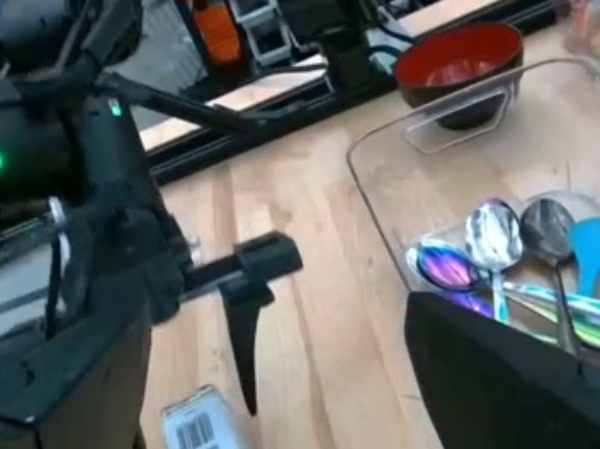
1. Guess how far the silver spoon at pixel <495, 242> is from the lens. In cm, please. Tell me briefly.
That's 37.8 cm.
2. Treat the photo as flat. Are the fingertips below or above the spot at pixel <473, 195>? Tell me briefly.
The fingertips appear below the spot at pixel <473, 195> in the photo.
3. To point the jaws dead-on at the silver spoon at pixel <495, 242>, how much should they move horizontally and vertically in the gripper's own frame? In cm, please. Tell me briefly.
Move the gripper 17.6 cm right and 9.2 cm down.
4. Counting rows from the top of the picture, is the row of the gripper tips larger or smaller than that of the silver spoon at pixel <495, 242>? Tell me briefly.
The row number is larger for the gripper tips.
